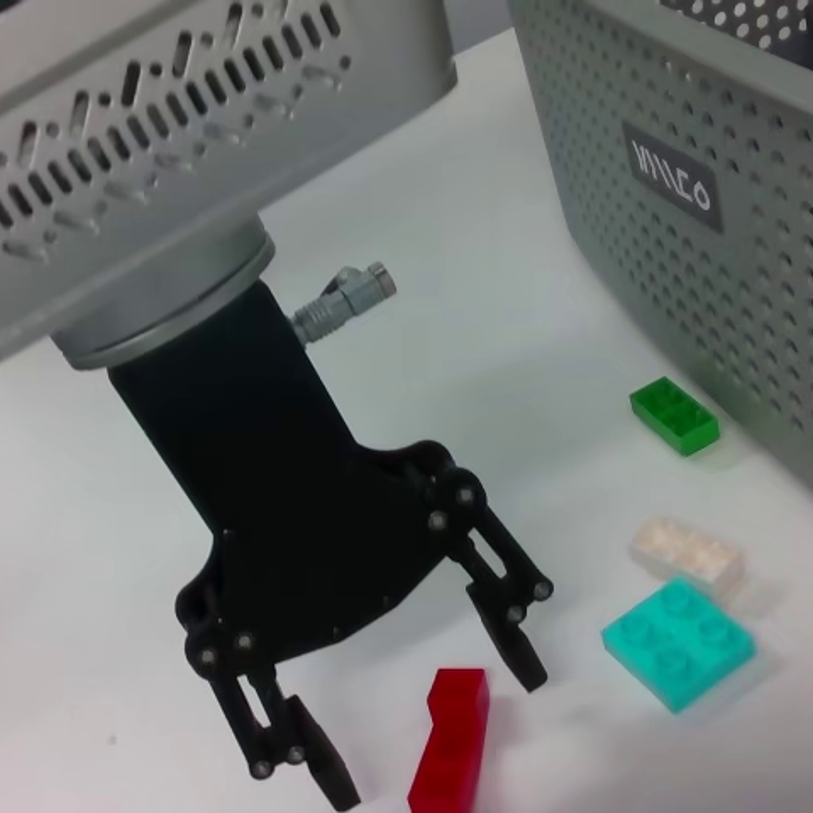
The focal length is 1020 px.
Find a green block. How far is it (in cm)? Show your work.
Pixel: (673, 415)
Endpoints: (644, 387), (708, 445)
Size in pixels = sqrt((708 - 644)**2 + (445 - 387)**2) = 86 px
Actual size ~ 3.2 cm
Depth = focal length * actual size / size in pixels = 1020 * 3.2 / 86 = 38.0 cm
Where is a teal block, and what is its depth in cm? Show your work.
Pixel: (676, 641)
Endpoints: (641, 681), (718, 604)
Size in pixels = sqrt((718 - 641)**2 + (681 - 604)**2) = 109 px
Actual size ~ 3.3 cm
Depth = focal length * actual size / size in pixels = 1020 * 3.3 / 109 = 30.9 cm
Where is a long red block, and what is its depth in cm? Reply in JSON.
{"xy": [451, 742], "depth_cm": 30.5}
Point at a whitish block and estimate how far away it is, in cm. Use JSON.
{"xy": [690, 549], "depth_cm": 32.9}
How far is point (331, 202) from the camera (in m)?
0.60
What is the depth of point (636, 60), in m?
0.30
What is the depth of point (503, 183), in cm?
54.8
